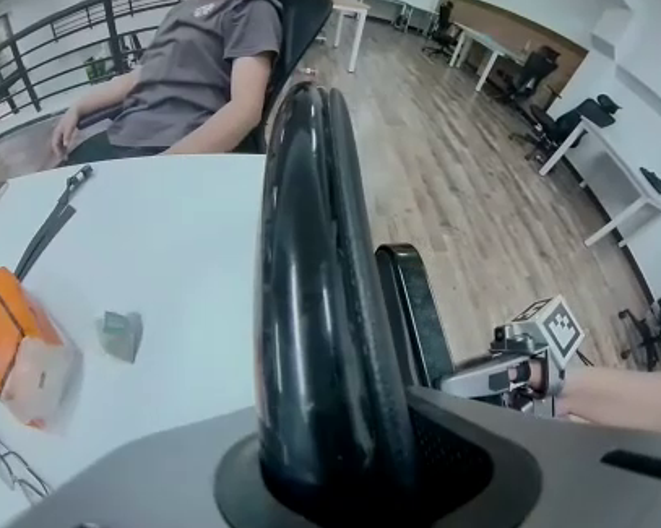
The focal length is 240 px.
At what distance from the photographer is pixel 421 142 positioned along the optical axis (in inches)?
70.18

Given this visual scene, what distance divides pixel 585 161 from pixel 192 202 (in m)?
3.87

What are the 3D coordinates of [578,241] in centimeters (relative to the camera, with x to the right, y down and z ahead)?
(216.5, -22.4, 149.6)

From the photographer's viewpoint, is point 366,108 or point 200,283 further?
point 366,108

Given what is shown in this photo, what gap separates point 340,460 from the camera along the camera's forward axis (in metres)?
0.06

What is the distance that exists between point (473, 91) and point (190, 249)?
425.8 cm

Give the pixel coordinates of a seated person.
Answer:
(197, 33)

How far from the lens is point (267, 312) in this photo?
0.257ft

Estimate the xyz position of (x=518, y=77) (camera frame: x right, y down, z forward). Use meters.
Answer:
(2.509, -2.685, 2.306)

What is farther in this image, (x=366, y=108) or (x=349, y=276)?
(x=366, y=108)

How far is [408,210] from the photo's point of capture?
1.37m

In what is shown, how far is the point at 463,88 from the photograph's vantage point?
9.198 ft

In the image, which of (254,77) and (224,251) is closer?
(224,251)

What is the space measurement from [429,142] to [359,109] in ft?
2.18

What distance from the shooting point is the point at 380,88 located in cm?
222.8

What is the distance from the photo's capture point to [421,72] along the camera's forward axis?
2807 mm

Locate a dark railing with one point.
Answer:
[30, 54]

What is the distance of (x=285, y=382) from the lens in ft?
0.23

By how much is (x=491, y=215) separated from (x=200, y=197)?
5.762 feet
